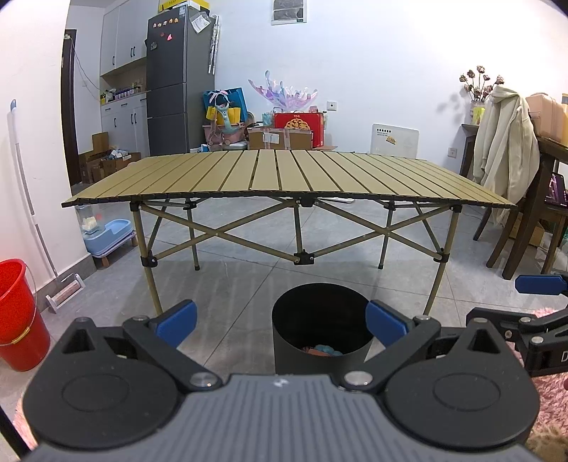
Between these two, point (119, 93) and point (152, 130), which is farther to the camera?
point (119, 93)

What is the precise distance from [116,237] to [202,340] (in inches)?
31.14

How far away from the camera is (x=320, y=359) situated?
43.0 centimetres

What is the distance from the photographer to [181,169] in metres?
0.71

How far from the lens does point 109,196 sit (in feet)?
1.65

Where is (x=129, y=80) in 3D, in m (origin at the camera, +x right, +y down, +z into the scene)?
(-2.001, -2.047, 2.605)

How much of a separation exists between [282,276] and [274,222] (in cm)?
56.1

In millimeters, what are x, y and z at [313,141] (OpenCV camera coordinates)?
(250, -759, 2008)

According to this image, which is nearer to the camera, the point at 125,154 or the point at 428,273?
the point at 428,273

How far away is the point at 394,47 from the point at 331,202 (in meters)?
1.62

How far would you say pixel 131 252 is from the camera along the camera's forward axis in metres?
1.25

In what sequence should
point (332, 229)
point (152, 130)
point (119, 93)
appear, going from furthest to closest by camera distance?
1. point (119, 93)
2. point (152, 130)
3. point (332, 229)

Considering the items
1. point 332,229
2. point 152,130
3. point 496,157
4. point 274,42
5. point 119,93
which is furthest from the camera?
point 119,93

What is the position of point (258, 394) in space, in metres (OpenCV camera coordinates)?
(-0.006, 0.037, 0.054)

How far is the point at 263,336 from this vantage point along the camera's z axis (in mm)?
815

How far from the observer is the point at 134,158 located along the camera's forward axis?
2768mm

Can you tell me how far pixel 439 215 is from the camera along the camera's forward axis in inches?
71.10

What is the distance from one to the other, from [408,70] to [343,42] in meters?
0.65

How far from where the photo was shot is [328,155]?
3.017ft

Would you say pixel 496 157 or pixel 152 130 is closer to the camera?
pixel 496 157

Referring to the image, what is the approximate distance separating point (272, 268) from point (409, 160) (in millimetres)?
752

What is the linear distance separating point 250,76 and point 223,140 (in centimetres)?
75.5

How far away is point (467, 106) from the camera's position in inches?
70.60
